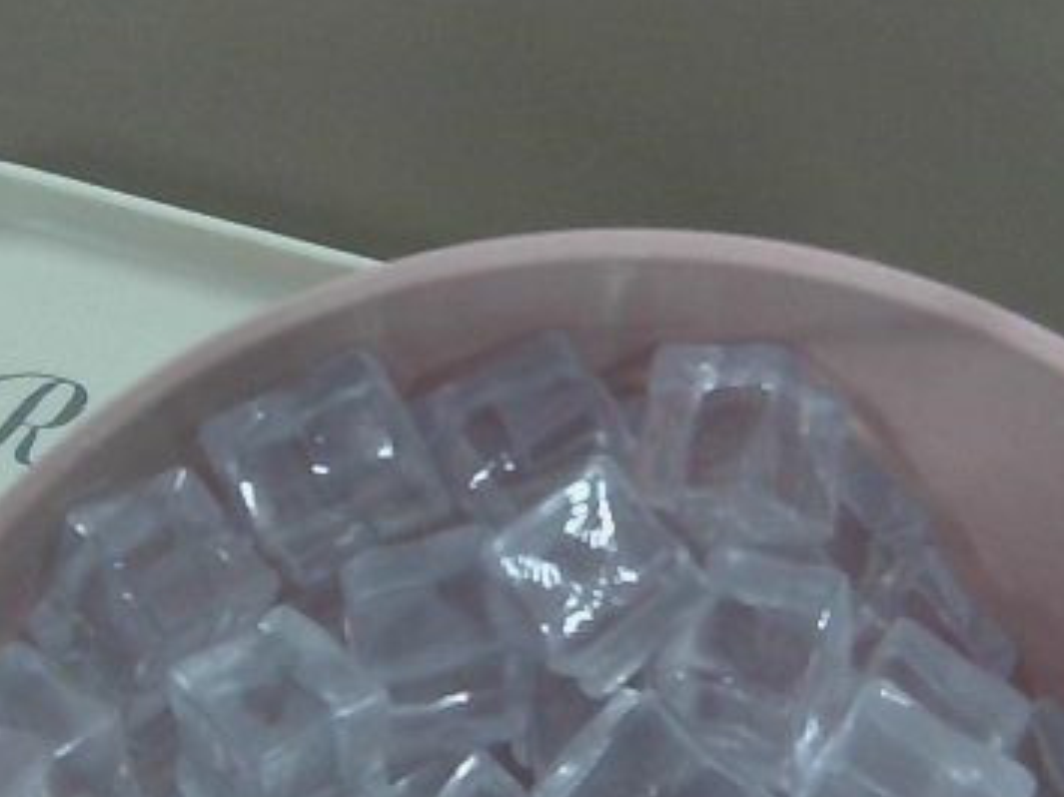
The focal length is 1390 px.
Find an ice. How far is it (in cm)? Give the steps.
Pixel: (588, 564)
Edge pixels: (537, 504), (651, 651)
Span in pixels = √((651 - 537)² + (651 - 504)²) = 186 px
Physical span ≈ 2.5 cm
Depth = focal length · physical span / span in pixels = 1390 · 2.5 / 186 = 18.7 cm
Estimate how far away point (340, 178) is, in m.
0.27
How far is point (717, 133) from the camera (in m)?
0.26
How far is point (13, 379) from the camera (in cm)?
26.6
